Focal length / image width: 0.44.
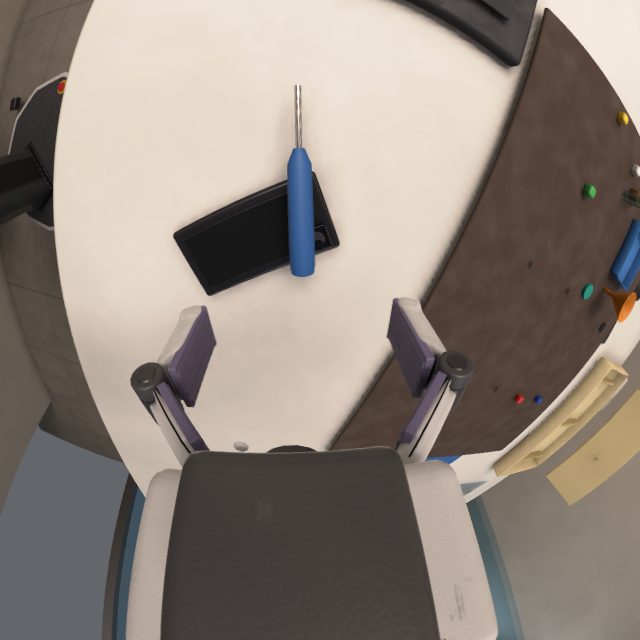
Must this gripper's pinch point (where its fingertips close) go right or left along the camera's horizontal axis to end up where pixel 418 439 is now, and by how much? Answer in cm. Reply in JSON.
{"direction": "right", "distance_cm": 3.9}

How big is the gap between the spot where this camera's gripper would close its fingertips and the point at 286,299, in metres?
0.209

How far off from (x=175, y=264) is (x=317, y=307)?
0.607 feet

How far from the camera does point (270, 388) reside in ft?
1.421

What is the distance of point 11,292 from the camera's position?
0.948 meters

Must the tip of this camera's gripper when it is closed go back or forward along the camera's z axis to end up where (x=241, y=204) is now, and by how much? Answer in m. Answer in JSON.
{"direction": "forward", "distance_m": 0.123}

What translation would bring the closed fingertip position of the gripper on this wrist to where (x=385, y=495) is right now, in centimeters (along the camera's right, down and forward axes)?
(1.8, 2.0, -10.7)

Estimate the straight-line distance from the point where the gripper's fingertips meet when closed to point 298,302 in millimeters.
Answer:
211

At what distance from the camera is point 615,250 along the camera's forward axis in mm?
306

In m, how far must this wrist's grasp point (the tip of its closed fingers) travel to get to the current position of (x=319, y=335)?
0.244

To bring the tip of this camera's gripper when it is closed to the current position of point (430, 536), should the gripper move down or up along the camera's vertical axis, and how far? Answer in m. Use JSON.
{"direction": "down", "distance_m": 0.039}

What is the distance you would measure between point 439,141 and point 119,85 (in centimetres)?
35.6

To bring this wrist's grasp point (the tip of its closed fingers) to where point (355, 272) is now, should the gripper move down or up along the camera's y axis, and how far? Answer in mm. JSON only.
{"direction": "up", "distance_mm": 59}

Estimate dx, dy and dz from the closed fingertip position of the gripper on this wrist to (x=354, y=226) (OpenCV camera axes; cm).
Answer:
(4.8, -10.5, 15.9)

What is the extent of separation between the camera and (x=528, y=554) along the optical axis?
1064 millimetres

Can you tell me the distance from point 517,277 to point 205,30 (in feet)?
1.600

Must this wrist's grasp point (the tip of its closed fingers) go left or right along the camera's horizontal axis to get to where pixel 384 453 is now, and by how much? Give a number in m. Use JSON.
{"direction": "right", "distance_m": 0.018}

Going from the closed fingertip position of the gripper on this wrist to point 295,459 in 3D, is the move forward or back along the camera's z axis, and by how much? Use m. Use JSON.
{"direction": "back", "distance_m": 0.102}

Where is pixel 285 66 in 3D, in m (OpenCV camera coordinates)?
(-0.033, -0.243, 0.188)

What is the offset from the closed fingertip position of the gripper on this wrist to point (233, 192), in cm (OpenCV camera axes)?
(-8.0, -13.4, 12.4)
